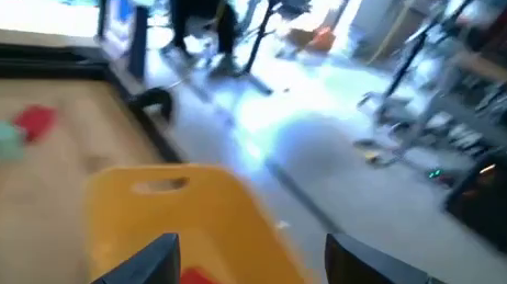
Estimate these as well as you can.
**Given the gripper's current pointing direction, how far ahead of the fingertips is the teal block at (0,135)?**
0.249 meters

